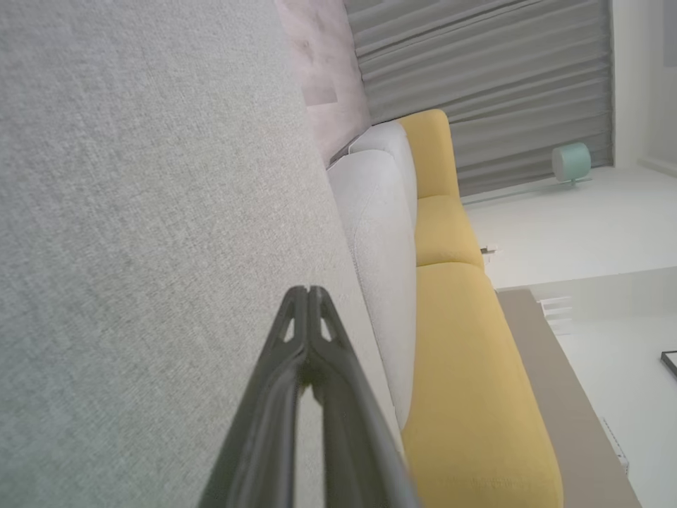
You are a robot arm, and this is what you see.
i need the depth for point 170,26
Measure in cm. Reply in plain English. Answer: Around 18.6 centimeters.
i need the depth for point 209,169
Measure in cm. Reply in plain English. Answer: Around 19.4 centimeters.
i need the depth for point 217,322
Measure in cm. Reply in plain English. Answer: Around 17.7 centimeters.
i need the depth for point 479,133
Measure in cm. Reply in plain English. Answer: Around 349.0 centimeters.
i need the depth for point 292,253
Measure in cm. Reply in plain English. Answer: Around 27.1 centimeters.
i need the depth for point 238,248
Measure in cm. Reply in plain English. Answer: Around 20.6 centimeters.
